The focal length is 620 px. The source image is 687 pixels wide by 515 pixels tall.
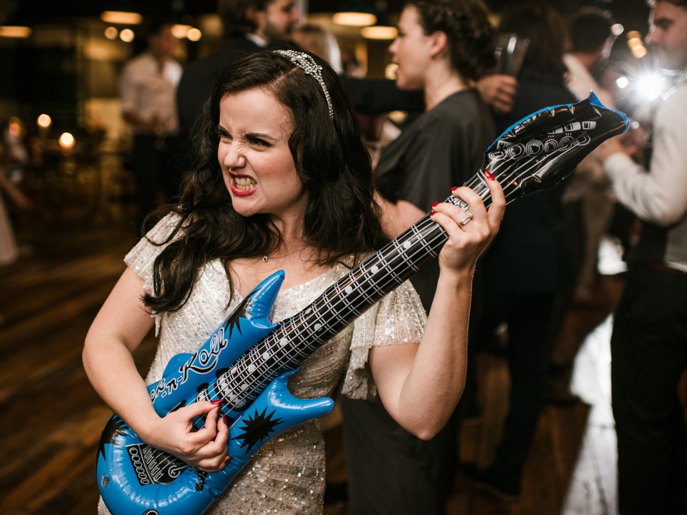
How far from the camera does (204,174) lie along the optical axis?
1.21 m

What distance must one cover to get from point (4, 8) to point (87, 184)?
3.55 meters

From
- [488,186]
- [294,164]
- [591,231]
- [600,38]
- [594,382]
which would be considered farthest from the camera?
[591,231]

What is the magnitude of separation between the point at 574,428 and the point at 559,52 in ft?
5.56

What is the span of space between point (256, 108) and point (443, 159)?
74 centimetres

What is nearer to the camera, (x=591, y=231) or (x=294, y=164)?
(x=294, y=164)

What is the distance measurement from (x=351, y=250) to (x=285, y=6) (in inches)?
60.5

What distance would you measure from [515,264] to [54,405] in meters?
2.12

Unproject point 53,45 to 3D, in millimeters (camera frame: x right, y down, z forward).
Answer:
(-4931, -3593, 10374)

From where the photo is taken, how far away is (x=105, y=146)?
932 cm

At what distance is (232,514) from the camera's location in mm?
1137

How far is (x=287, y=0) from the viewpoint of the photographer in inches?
93.3

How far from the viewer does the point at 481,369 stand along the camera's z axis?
341 centimetres

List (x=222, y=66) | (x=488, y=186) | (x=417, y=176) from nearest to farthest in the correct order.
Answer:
(x=488, y=186) → (x=222, y=66) → (x=417, y=176)

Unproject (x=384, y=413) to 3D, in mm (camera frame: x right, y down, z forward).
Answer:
(122, 459, 1810)

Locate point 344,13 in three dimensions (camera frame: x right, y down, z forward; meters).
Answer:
(0.01, -2.63, 6.63)

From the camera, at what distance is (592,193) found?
4177 millimetres

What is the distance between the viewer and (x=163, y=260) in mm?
1125

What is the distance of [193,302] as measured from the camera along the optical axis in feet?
3.68

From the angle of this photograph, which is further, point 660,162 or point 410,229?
point 660,162

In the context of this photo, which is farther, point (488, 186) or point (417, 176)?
point (417, 176)

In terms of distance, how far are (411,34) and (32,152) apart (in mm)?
6563

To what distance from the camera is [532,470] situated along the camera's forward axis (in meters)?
2.50
